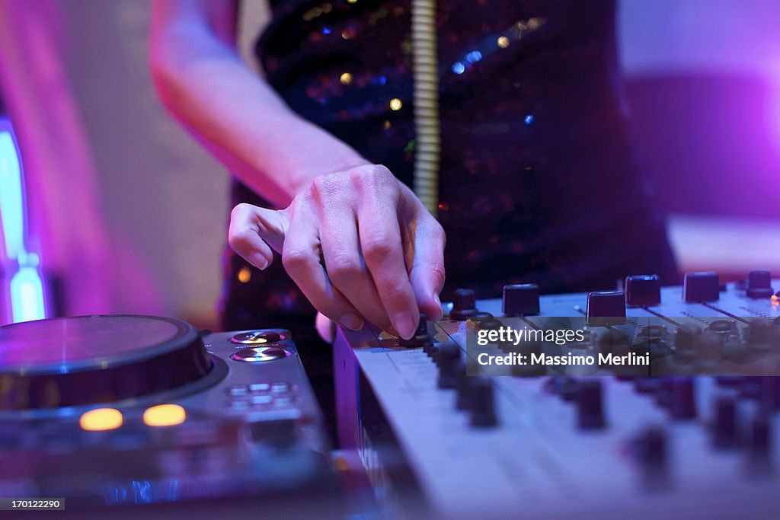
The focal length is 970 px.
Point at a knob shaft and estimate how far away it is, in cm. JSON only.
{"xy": [589, 406], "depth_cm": 33.0}
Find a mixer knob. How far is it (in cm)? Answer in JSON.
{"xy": [759, 447], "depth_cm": 31.4}
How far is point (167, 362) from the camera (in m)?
0.364
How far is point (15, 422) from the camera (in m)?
0.333
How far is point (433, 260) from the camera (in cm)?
45.4
